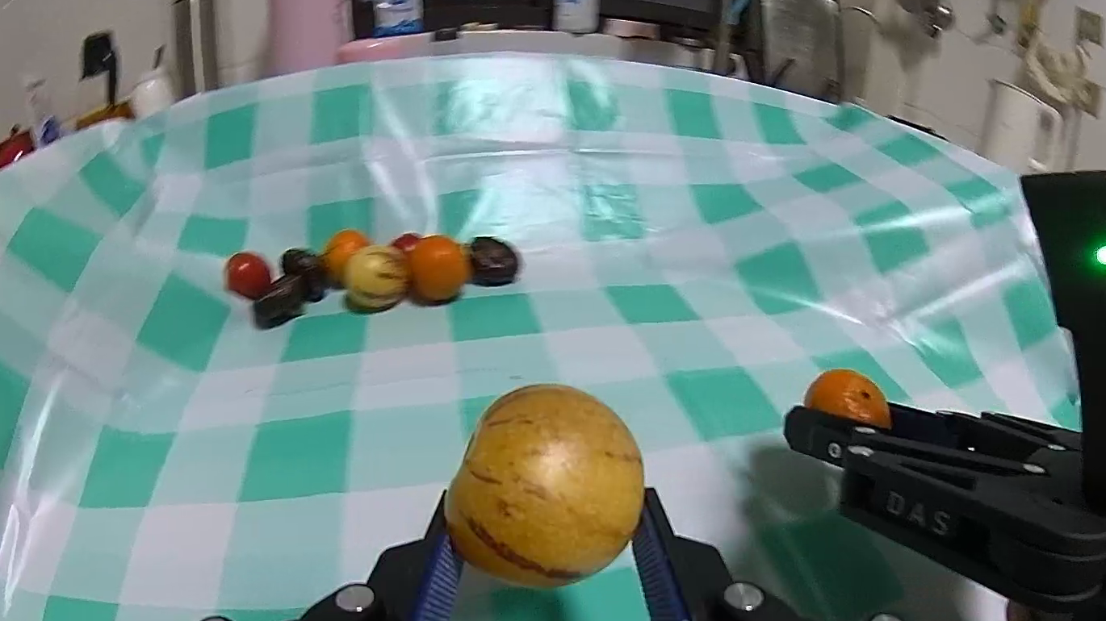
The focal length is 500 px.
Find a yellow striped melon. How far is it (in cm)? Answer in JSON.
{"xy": [545, 484], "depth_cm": 9.7}
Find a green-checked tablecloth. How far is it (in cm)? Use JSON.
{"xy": [633, 304], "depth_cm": 35.1}
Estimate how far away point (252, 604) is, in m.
0.156
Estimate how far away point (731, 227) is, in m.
0.397
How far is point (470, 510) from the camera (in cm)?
10.1
